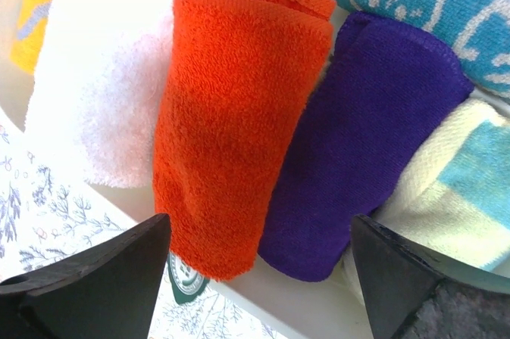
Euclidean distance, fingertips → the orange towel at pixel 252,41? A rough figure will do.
The straight-line distance between the gripper tips and the orange towel at pixel 252,41 is 8 centimetres.

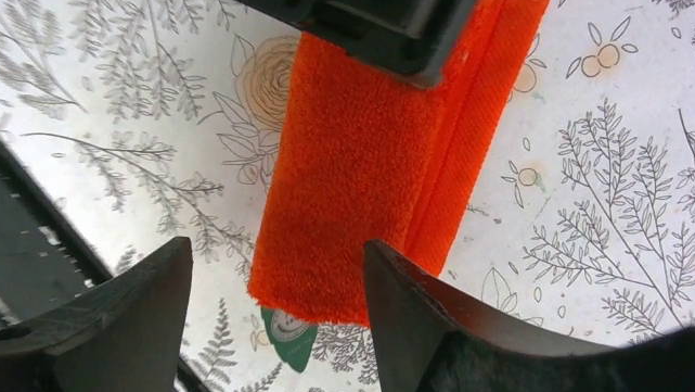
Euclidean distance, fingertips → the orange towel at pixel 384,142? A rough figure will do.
The straight-line distance between the gripper tips and the orange towel at pixel 384,142 is 5 centimetres.

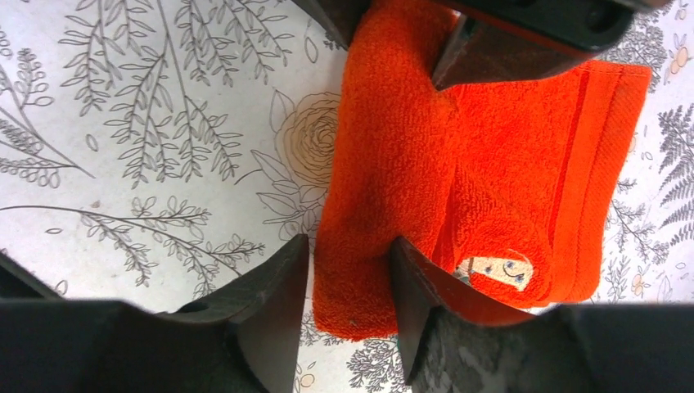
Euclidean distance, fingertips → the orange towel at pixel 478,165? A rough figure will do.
The straight-line distance between the gripper tips and the orange towel at pixel 478,165 is 7 centimetres.

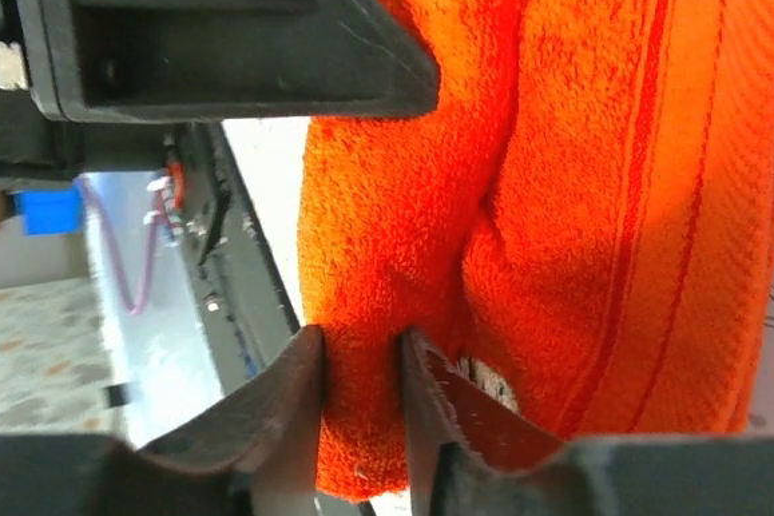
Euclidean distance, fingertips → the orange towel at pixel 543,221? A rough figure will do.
The straight-line distance between the gripper tips and the orange towel at pixel 543,221 is 5 centimetres.

